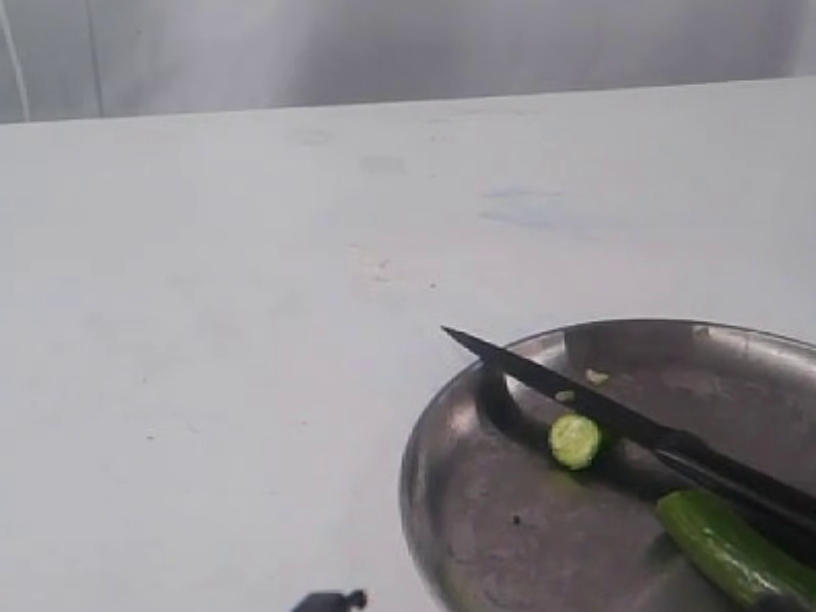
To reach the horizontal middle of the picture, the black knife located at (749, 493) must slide left.
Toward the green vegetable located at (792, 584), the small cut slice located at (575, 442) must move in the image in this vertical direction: down.
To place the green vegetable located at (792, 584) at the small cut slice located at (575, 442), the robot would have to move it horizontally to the left in the image.
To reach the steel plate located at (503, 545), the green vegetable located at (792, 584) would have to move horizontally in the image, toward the left.
